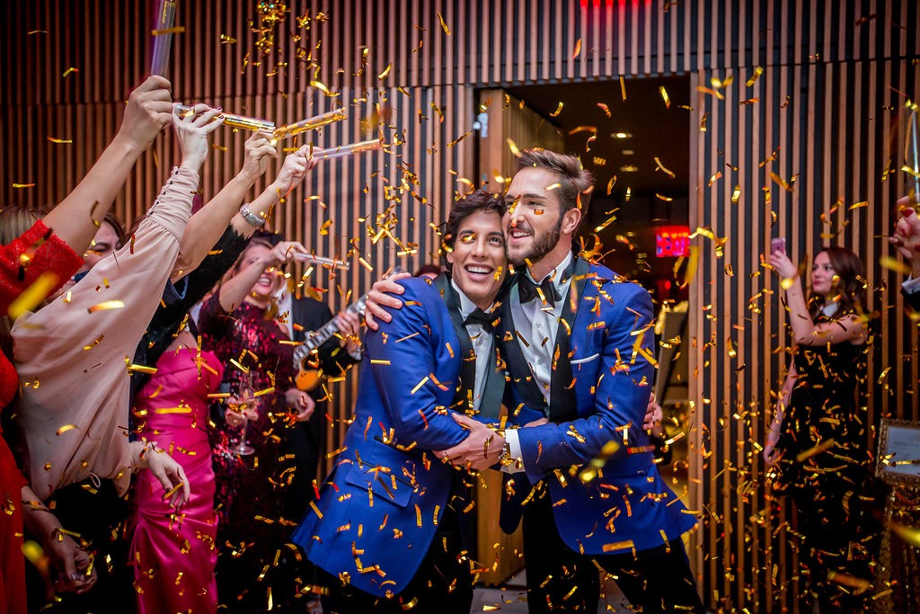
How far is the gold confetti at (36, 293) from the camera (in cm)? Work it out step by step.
Edges: (10, 317), (56, 275)
Real size ≈ 13.0 cm
Size in pixels = sqrt((56 - 10)^2 + (317 - 275)^2) = 62 px
Focal length ≈ 810 px
Depth = focal length * real size / size in pixels = 810 * 13.0 / 62 = 169.8 cm
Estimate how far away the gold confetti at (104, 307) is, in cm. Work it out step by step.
Edges: (87, 308), (124, 303)
Real size ≈ 8.7 cm
Size in pixels = sqrt((124 - 87)^2 + (308 - 303)^2) = 37 px
Depth = focal length * real size / size in pixels = 810 * 8.7 / 37 = 190.5 cm
